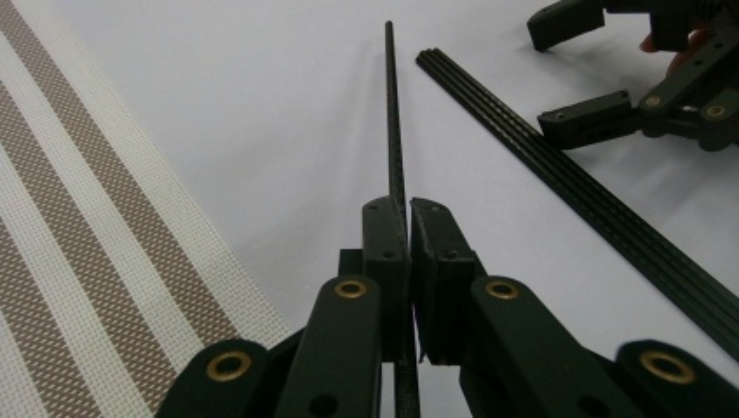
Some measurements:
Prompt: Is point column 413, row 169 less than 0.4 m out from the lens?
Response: yes

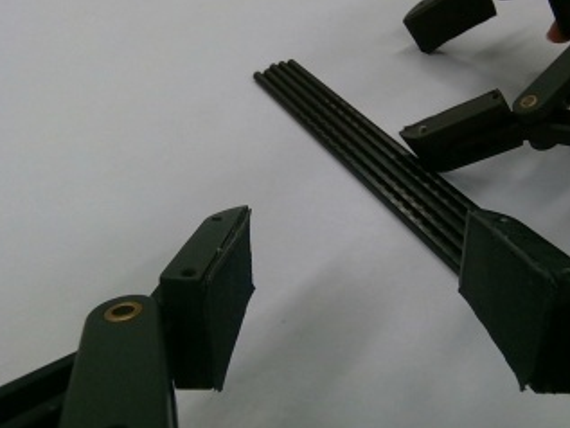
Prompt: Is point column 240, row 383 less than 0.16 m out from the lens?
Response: yes

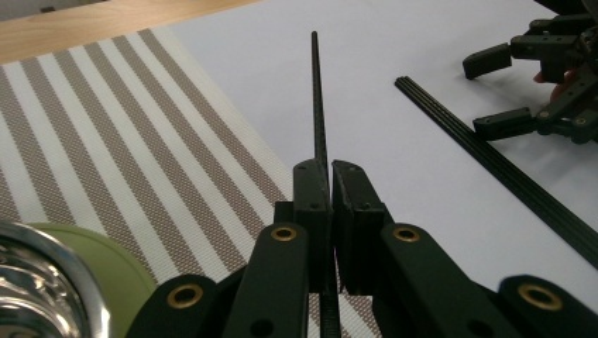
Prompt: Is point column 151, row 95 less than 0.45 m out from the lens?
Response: yes

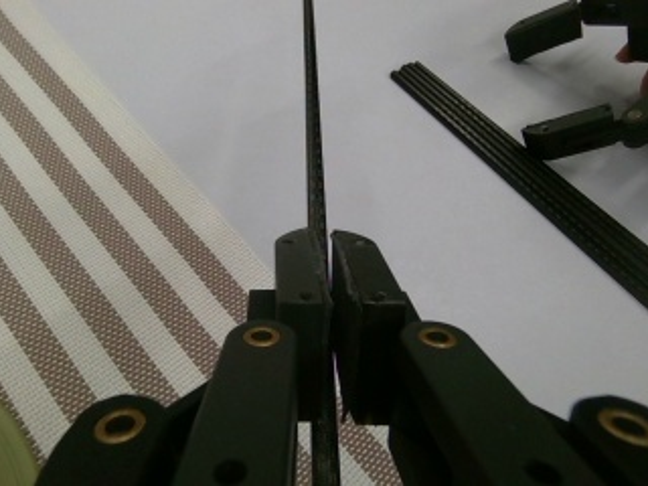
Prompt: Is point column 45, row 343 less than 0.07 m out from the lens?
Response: no

